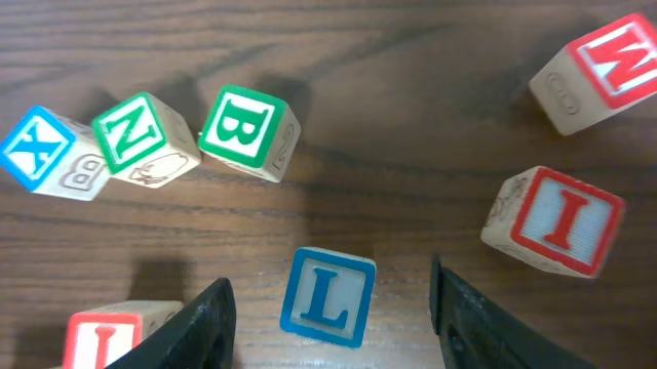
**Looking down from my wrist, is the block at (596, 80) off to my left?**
No.

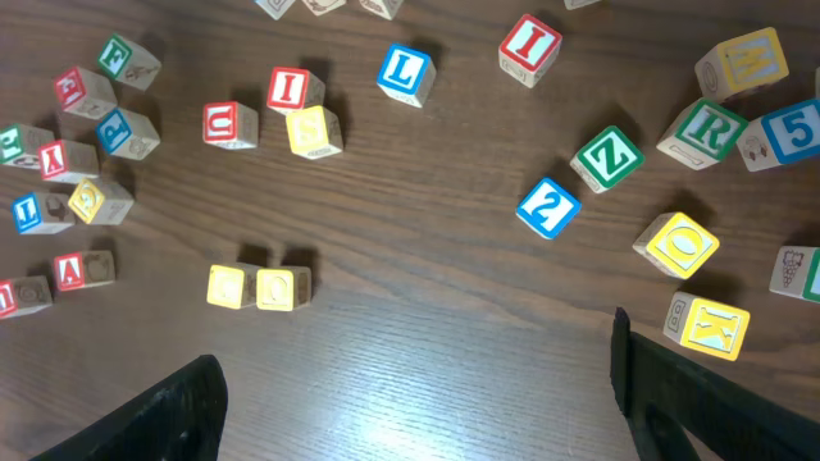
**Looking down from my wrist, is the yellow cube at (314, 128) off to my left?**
Yes.

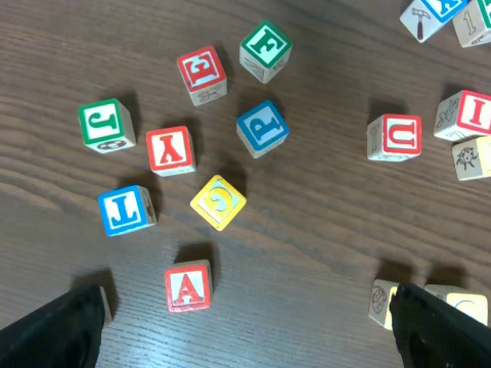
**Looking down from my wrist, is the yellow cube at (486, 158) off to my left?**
No.

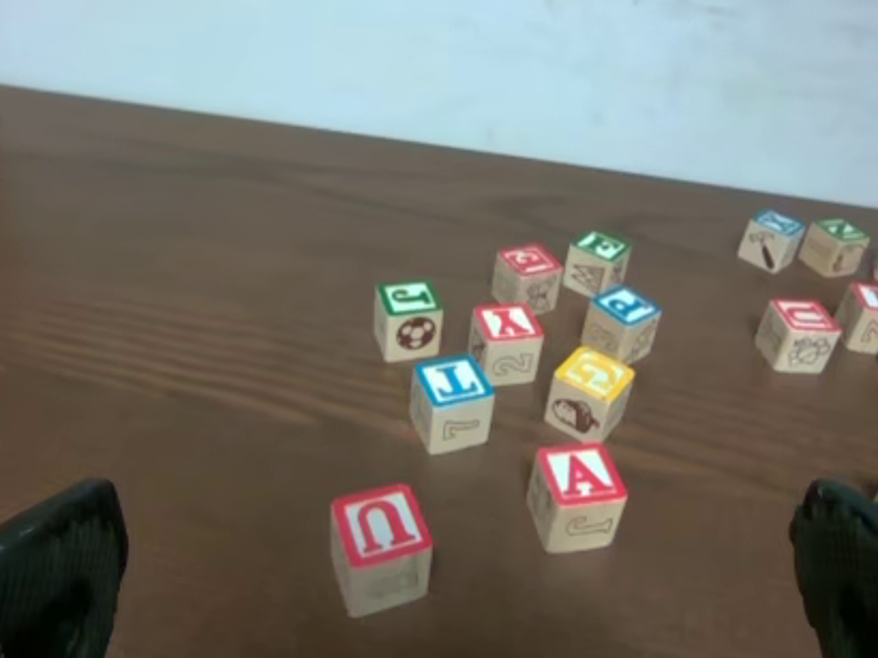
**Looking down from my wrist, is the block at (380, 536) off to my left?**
Yes.

